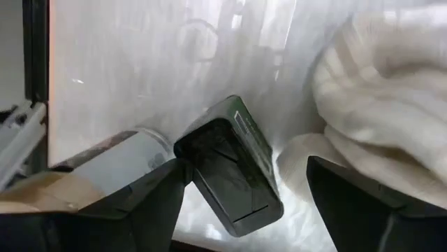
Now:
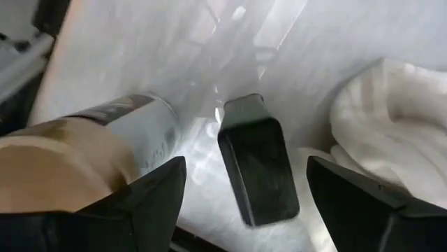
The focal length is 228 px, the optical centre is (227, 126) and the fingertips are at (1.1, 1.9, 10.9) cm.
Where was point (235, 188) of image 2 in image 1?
[207, 198]
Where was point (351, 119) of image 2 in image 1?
[334, 91]
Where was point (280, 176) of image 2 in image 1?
[249, 177]
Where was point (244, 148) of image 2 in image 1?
[200, 157]
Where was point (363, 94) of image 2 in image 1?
[342, 60]
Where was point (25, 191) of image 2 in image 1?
out of view
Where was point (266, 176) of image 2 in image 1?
[235, 179]
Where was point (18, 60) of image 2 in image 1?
[20, 132]
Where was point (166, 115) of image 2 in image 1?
[153, 144]
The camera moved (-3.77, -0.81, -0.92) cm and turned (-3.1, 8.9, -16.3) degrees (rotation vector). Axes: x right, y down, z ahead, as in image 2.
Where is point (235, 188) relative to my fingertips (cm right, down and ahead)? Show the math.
Match in image 1: (207, 198)
Lens distortion: small
Corrected for the turn = (207, 198) rotated by (3.1, -8.9, 16.3) degrees = (153, 173)
Parallax in x = 153 - 235 = -82 px
Pixels from centre = 153 - 227 = -74 px
Depth = (focal length * move right - pixels from centre * move ahead) / parallax = (228 * (-3.77) - (-74) * (-0.92)) / (-82) = (-859.56 - 68.08) / (-82) = -927.64 / (-82) = 11.3 cm
Right of the camera = (x - centre x) * depth / focal length = (235 - 227) * 11.3 / 228 = 0.4 cm
Down from the camera = (y - centre y) * depth / focal length = (188 - 126) * 11.3 / 228 = 3.1 cm
Offset = (right, down, depth) - fingertips = (0.4, 3.1, 11.3) - (1.1, 1.9, 10.9) = (-0.7, 1.2, 0.4) cm
Is that point where the fingertips would close? maybe
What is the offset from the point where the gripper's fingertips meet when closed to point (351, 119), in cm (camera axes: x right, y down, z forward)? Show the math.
Match in image 1: (334, 91)
Lens distortion: small
Corrected for the turn = (334, 91) rotated by (3.1, -8.9, 16.3) degrees = (301, 106)
Parallax in x = 301 - 351 = -50 px
Pixels from centre = 301 - 227 = 74 px
Depth = (focal length * move right - pixels from centre * move ahead) / parallax = (228 * (-3.77) - 74 * (-0.92)) / (-50) = (-859.56 - (-68.08)) / (-50) = -791.48 / (-50) = 15.8 cm
Right of the camera = (x - centre x) * depth / focal length = (351 - 227) * 15.8 / 228 = 8.6 cm
Down from the camera = (y - centre y) * depth / focal length = (119 - 126) * 15.8 / 228 = -0.5 cm
Offset = (right, down, depth) - fingertips = (8.6, -0.5, 15.8) - (1.1, 1.9, 10.9) = (7.5, -2.4, 4.9) cm
Is that point where the fingertips would close? no
